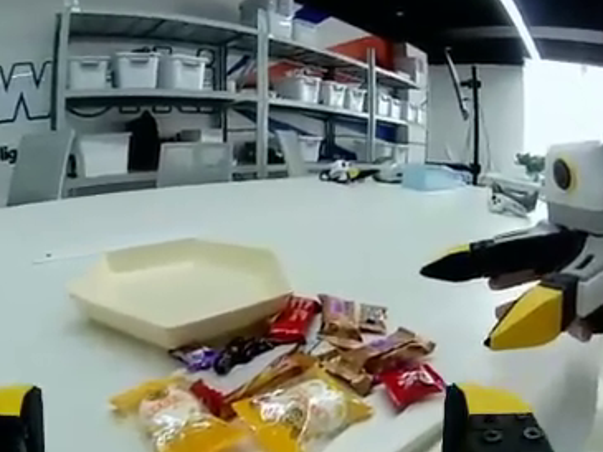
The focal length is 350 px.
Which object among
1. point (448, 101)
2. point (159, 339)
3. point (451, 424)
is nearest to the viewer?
point (451, 424)

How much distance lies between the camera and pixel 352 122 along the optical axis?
3846mm

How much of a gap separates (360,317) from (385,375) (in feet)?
0.292

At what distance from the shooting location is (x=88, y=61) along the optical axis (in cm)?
169.4

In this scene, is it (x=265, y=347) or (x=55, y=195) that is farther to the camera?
(x=55, y=195)

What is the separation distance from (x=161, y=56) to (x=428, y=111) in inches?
159.81

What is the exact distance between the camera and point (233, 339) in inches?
9.13

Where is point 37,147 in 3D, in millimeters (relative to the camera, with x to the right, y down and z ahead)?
(-1221, -390, 1265)

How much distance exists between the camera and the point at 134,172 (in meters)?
2.037

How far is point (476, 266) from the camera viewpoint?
25.2 cm

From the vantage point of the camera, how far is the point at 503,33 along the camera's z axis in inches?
152.41

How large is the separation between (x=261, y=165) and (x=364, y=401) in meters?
2.441

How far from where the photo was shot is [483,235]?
657mm

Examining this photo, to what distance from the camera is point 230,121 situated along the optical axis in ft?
9.557

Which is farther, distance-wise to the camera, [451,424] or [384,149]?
[384,149]

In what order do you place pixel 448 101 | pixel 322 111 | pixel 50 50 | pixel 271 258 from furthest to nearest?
pixel 448 101
pixel 322 111
pixel 50 50
pixel 271 258

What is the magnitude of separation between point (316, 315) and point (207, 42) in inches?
115.73

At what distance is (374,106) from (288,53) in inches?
42.40

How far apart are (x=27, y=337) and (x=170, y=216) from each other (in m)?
0.478

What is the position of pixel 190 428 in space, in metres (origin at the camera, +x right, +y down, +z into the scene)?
(-0.053, 0.104, 0.150)

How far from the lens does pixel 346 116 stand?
11.471 ft

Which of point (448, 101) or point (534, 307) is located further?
point (448, 101)

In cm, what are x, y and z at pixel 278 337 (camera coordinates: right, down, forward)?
(-1.6, 8.4, 25.4)
